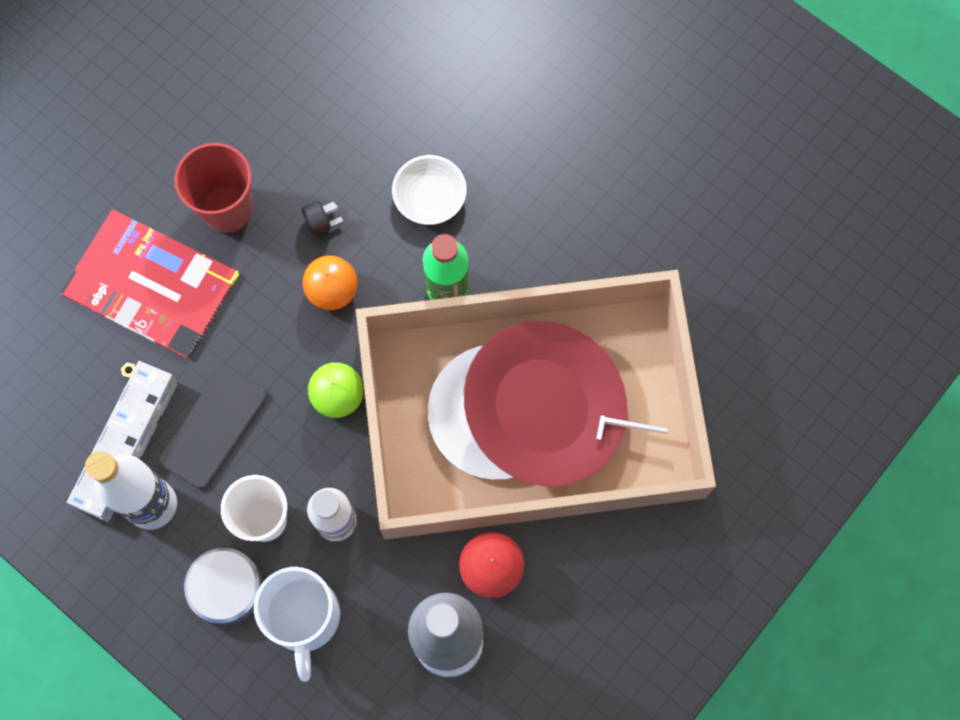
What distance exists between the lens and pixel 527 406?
1.66 m

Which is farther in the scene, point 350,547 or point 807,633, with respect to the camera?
point 807,633

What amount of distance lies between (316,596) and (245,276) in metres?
0.40

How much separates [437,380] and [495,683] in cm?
35.8

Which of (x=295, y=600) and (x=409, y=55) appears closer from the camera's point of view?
(x=295, y=600)

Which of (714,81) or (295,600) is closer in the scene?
(295,600)

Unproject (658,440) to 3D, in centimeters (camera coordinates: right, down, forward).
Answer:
(21.2, 9.6, 168.0)

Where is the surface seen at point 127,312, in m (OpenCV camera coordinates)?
(-0.428, -0.058, 1.718)

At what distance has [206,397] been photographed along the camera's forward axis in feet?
5.54

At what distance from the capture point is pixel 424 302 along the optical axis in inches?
65.02

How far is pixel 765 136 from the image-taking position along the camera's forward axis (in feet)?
5.87

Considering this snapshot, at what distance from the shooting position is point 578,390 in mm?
1680

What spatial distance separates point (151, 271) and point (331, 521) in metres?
0.41

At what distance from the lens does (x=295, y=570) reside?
155.5 centimetres

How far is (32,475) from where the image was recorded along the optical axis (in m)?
1.67

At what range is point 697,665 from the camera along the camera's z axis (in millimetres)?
1612

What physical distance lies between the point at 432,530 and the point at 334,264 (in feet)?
1.10

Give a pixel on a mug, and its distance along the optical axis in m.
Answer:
(297, 613), 1.625 m
